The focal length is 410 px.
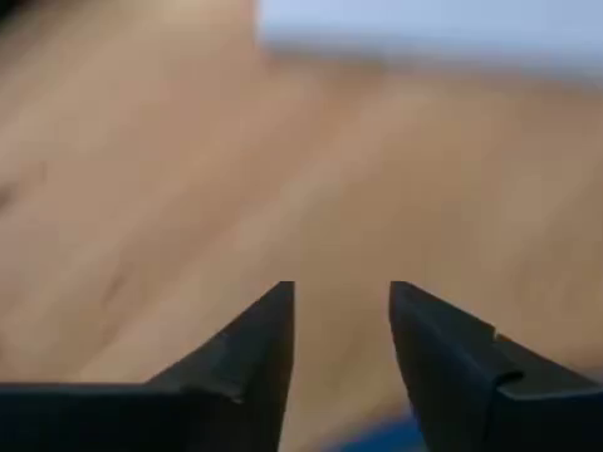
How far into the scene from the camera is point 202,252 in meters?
0.186

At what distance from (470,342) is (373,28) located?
0.556 feet

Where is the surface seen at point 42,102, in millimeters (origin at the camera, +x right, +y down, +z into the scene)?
(-137, -65, 214)

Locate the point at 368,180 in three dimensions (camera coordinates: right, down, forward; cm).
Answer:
(3.0, -2.0, 18.2)

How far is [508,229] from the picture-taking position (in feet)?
0.556

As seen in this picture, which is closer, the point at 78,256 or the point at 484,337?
the point at 484,337

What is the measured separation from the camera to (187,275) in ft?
0.605

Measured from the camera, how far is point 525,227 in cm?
16.9

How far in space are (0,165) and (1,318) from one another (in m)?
0.079

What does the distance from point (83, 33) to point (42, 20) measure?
2.8 centimetres

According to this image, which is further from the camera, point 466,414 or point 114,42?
point 114,42

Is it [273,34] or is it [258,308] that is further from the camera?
[273,34]

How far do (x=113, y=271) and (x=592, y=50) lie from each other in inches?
9.42

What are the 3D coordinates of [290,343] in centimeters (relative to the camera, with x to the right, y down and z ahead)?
(-0.2, 2.6, 9.1)

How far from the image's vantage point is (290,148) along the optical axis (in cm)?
19.0

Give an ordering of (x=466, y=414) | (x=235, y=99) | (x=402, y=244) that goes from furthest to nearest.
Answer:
(x=235, y=99) > (x=402, y=244) > (x=466, y=414)

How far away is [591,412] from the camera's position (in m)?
0.041

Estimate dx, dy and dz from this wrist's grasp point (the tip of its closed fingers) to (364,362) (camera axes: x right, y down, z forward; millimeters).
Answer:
(15, 36, 57)

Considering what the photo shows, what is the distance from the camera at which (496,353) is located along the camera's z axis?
0.065m

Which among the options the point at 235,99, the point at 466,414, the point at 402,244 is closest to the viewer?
the point at 466,414

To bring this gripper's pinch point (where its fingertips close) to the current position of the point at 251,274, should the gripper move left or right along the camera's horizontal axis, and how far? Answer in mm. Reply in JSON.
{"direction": "left", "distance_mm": 33}

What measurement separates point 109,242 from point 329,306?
108 millimetres

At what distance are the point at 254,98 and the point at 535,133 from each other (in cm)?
12.9

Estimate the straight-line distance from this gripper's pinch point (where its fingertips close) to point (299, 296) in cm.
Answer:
6.8

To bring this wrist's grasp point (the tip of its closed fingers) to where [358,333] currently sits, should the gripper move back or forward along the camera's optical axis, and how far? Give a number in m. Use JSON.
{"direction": "forward", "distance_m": 0.060}

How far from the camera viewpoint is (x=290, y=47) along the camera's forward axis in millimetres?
200

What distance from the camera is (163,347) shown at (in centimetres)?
17.9
